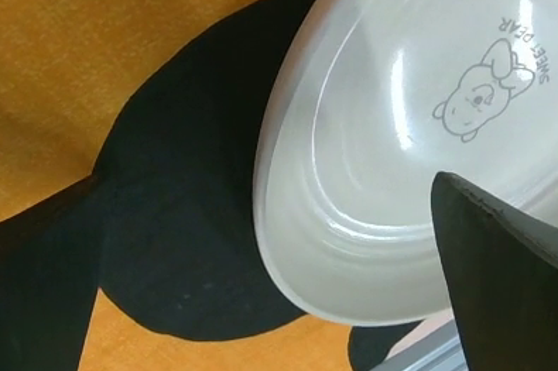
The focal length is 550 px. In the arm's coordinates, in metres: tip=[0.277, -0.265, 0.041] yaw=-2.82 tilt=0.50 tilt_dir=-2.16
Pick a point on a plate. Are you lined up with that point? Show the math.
Plate: at (506, 38)
Where the gripper would land: (241, 144)
Error right in the picture ≈ 0.094 m
Error up in the picture ≈ 0.019 m
Picture right, in the arm's axes = (cos(yaw), sin(yaw)) = (cos(-2.82), sin(-2.82)) = (-0.949, -0.316)
Picture up, in the arm's axes = (-sin(yaw), cos(yaw)) = (0.316, -0.949)
Move = error right · picture right + error up · picture up = 0.094 · (-0.949, -0.316) + 0.019 · (0.316, -0.949) = (-0.083, -0.048) m
New position = tip + move = (0.277, -0.265) + (-0.083, -0.048) = (0.194, -0.313) m
Length of the move = √((-0.083)² + (-0.048)²) = 0.096 m
Lined up (within 0.02 m)? 0.096 ≥ 0.02, so no
